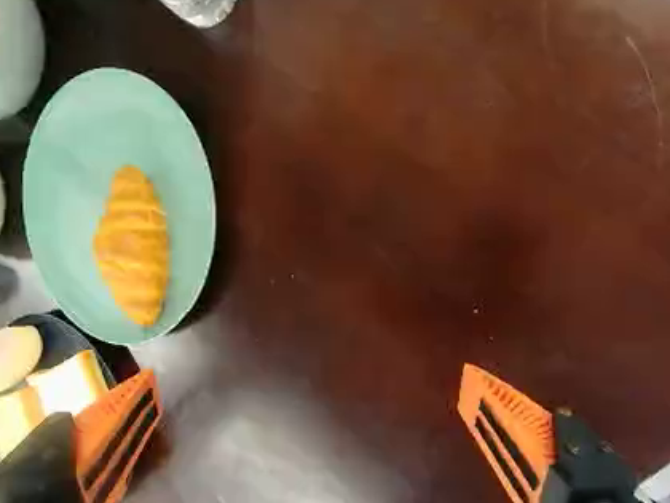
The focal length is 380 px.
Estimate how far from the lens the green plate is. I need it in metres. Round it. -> 0.35 meters
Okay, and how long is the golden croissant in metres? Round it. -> 0.13 meters
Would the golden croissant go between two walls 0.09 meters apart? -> yes
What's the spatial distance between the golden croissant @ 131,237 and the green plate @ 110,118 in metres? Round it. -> 0.12 meters
